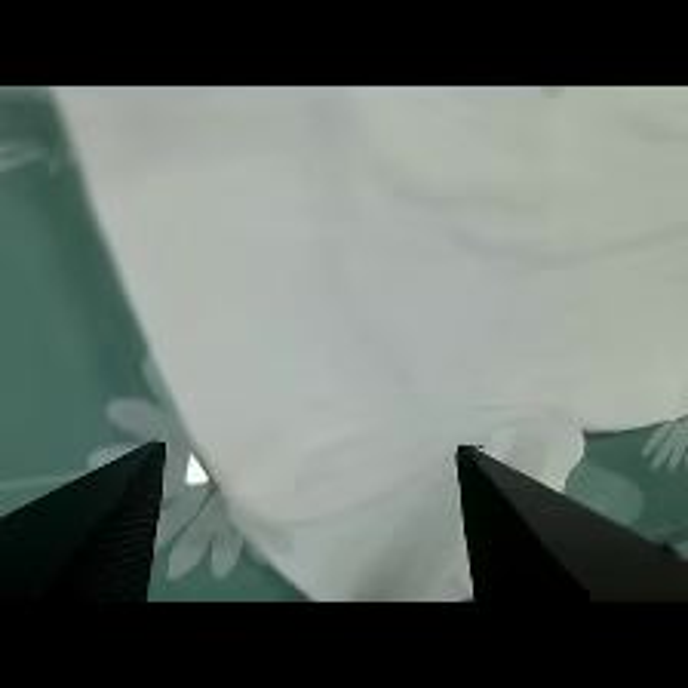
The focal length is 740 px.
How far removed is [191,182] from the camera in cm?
23.6

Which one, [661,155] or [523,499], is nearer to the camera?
[523,499]

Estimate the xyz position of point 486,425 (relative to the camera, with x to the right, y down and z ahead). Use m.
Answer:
(0.080, 0.033, 0.355)

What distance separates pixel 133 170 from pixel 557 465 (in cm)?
27.9

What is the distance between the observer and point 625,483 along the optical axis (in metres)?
0.45

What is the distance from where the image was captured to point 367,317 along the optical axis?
0.29m

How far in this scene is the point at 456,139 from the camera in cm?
28.5

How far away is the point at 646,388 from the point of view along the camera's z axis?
41.6cm

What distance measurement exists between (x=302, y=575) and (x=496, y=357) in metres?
0.13

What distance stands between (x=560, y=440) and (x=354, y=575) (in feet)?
0.44

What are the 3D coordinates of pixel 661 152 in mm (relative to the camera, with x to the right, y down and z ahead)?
(162, -97, 351)

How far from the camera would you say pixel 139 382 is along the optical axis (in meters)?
0.25

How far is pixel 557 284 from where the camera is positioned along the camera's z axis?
0.34 metres

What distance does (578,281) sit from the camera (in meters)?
0.35

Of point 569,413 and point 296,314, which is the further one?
point 569,413

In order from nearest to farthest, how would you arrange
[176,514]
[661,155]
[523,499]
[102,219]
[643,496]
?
1. [523,499]
2. [102,219]
3. [176,514]
4. [661,155]
5. [643,496]

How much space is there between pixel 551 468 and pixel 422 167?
0.20 metres

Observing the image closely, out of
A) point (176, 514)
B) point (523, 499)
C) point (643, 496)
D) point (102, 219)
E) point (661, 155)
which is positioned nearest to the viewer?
point (523, 499)

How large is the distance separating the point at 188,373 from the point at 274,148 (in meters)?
0.08

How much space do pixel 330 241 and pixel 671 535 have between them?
14.71 inches

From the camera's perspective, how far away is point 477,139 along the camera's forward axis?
0.955 ft

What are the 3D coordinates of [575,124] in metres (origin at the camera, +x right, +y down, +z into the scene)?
(0.109, -0.099, 0.316)

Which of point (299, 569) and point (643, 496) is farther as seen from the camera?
point (643, 496)
